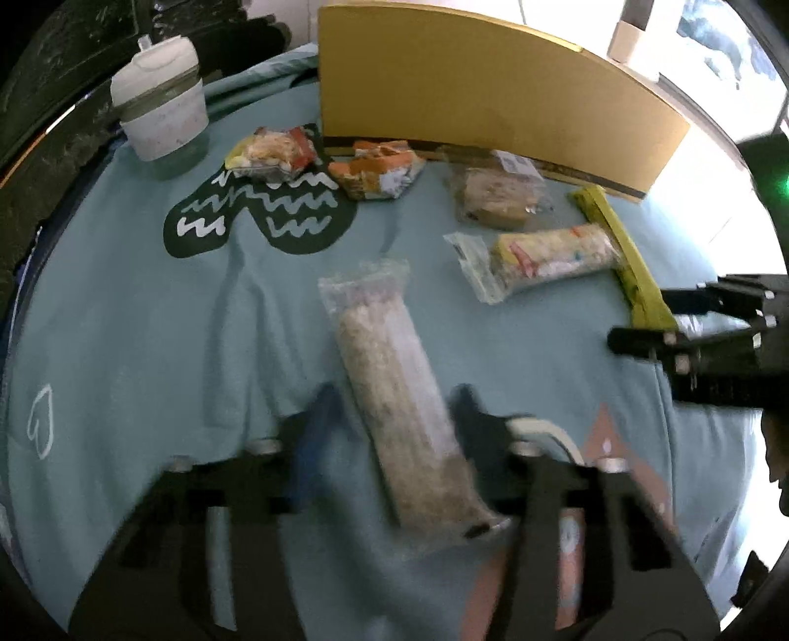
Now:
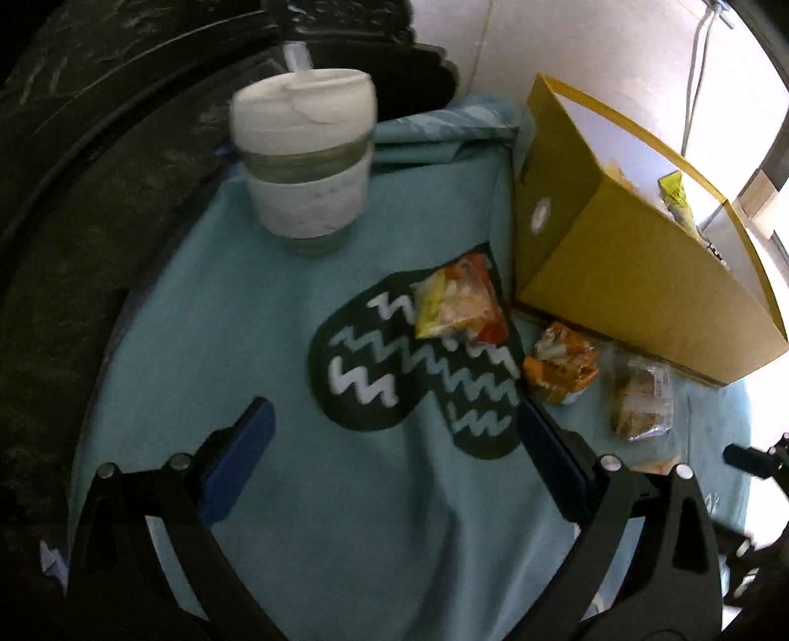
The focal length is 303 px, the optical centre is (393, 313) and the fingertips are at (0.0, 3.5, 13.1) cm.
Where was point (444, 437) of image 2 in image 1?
[257, 239]
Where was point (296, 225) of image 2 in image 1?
[156, 146]
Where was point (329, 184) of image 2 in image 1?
[167, 107]
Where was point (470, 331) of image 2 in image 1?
[282, 164]
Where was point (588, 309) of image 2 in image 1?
[389, 118]
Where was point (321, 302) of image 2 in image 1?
[179, 193]
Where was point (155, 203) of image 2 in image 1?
[67, 164]
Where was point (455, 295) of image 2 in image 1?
[260, 140]
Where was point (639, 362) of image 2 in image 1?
[478, 153]
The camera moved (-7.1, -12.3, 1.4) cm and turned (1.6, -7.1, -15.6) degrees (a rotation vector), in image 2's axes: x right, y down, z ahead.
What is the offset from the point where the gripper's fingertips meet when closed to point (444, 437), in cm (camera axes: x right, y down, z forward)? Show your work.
Match in image 1: (257, 239)
Lens distortion: too large to triangulate
Depth by eye ~ 15.6 cm
Right of the camera ~ 2.8 cm
Down from the camera ~ 6.9 cm
From the fingertips = (right, down, depth) - fingertips = (2.8, 6.9, 15.6) - (0.0, 3.5, 13.1) = (2.8, 3.4, 2.5) cm
If I closed now, would that point be between the fingertips? no
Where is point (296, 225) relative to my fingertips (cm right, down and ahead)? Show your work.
Match in image 1: (156, 146)
Lens distortion: too large to triangulate
Depth by eye ~ 17.1 cm
Right of the camera ~ -5.8 cm
Down from the camera ~ -5.3 cm
From the fingertips = (right, down, depth) - fingertips = (-5.8, -5.3, 17.1) - (0.0, 3.5, 13.1) = (-5.8, -8.8, 4.0) cm
If I closed now, would that point be between the fingertips? no
